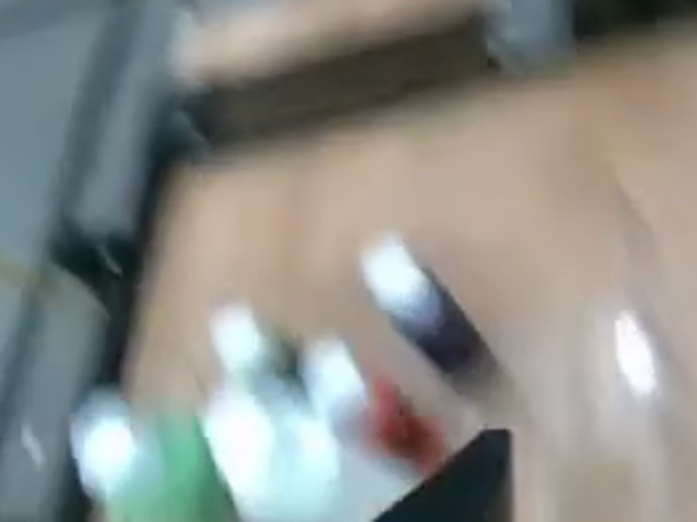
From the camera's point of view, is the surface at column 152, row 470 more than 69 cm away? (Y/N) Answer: N
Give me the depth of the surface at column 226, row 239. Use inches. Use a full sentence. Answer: From the viewpoint of this photo, the surface at column 226, row 239 is 25.7 in away.
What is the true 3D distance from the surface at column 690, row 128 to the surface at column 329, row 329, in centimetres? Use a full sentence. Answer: The Euclidean distance from the surface at column 690, row 128 to the surface at column 329, row 329 measures 25.9 cm.
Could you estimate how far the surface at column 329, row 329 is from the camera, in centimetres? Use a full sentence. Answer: Seen from the camera, the surface at column 329, row 329 lies at a depth of 56.1 cm.
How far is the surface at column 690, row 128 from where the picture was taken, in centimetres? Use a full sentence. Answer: The surface at column 690, row 128 sits 50.4 cm from the camera.
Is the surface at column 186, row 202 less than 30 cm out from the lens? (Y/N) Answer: N
